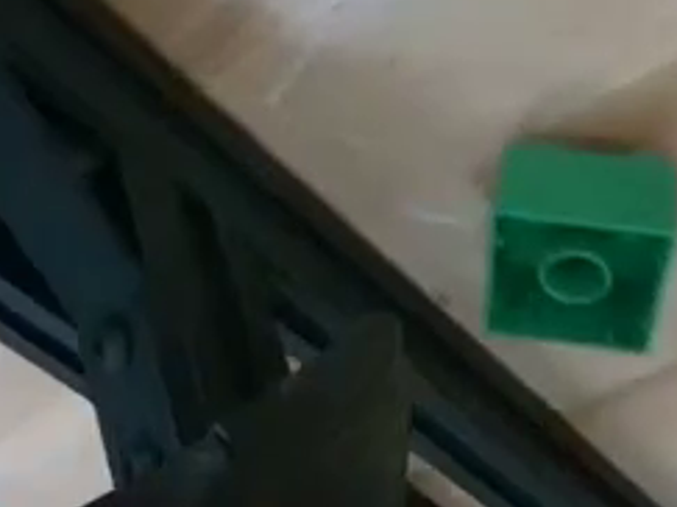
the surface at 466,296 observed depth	21cm.
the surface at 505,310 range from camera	18cm.
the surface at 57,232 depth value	16cm.
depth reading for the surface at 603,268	16cm.
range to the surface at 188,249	16cm.
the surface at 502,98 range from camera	17cm.
